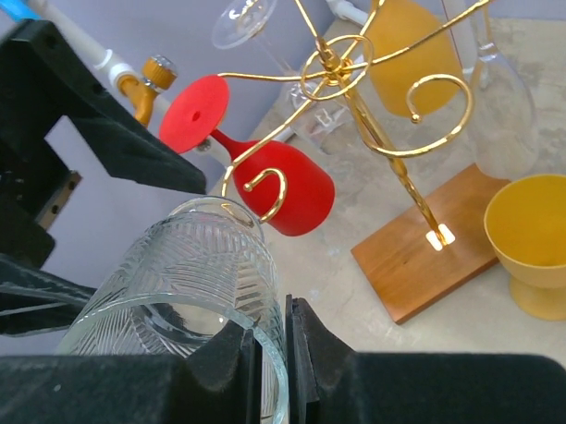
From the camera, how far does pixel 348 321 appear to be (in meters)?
0.535

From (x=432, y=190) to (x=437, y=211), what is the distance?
48mm

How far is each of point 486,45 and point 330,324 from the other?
385mm

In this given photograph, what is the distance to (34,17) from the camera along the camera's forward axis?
1.221 ft

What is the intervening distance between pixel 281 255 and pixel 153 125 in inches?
12.27

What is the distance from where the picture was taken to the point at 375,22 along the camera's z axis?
0.347 meters

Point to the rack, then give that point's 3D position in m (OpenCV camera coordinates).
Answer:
(345,76), at (0.044, -0.095, 0.284)

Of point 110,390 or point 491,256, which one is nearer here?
point 110,390

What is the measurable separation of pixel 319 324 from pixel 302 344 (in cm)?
1.5

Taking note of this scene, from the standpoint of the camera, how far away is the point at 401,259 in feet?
1.687

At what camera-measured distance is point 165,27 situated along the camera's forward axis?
2.193 ft

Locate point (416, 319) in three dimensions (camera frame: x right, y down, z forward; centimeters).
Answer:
(16.4, 13.2, 48.9)

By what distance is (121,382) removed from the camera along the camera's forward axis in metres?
0.032

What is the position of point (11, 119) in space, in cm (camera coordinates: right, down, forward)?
(-13.8, -4.7, 20.3)

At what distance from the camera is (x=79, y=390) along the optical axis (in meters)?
0.032

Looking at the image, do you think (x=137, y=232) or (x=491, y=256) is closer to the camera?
(x=491, y=256)

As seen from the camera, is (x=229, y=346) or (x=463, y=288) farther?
(x=463, y=288)

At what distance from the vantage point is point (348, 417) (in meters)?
0.030
